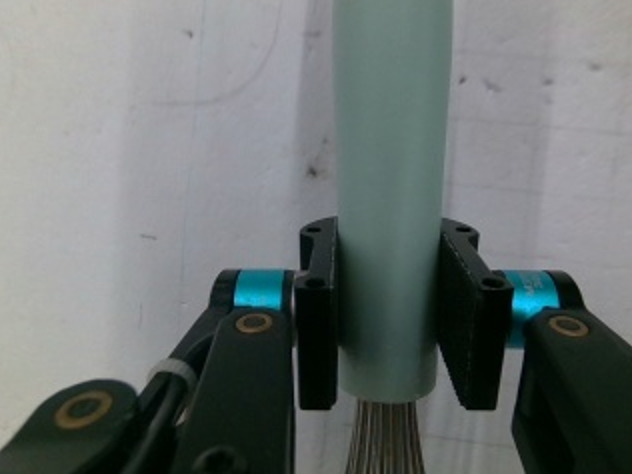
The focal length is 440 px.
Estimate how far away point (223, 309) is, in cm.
7.8
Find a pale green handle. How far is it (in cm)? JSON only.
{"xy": [391, 27], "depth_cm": 7.8}
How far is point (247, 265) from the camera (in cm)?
13.7
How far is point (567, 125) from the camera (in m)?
0.13
